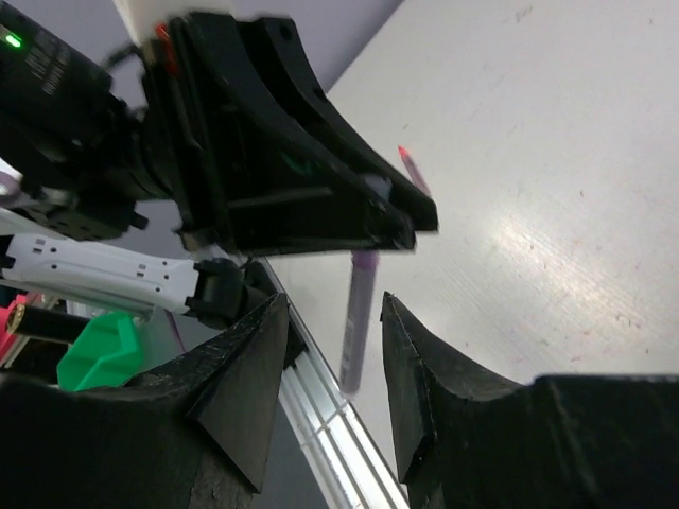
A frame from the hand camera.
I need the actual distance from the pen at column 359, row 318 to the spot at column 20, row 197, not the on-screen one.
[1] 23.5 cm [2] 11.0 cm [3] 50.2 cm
1
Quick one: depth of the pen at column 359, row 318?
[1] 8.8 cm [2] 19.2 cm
2
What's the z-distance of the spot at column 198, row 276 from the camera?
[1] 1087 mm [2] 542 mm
2
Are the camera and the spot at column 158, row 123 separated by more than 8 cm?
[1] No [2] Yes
2
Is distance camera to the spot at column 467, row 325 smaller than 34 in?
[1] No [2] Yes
2
